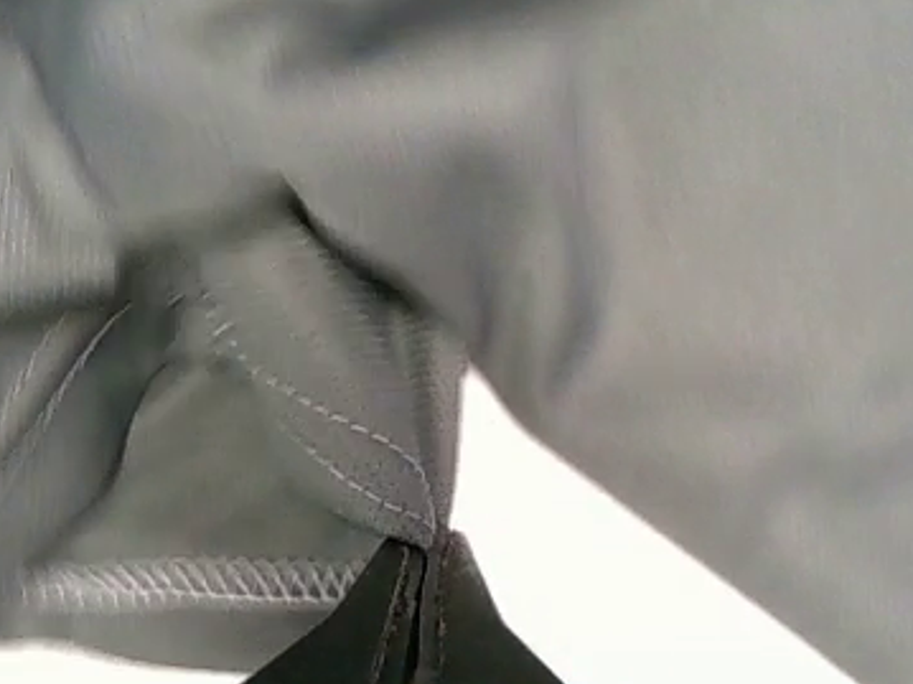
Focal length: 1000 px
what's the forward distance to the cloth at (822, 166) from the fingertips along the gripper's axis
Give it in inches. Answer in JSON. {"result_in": 2.0}
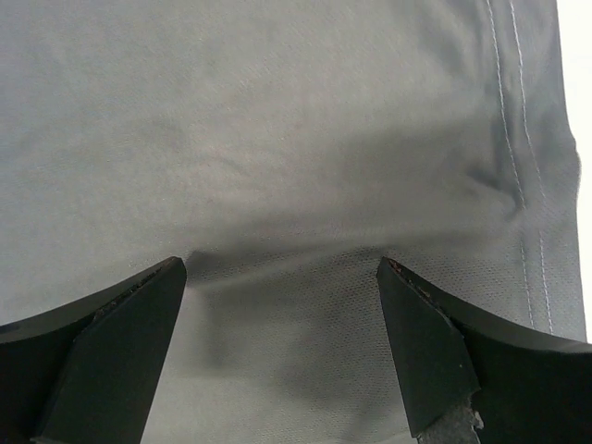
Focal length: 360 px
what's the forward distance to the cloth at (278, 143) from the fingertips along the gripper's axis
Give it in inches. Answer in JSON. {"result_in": 1.3}
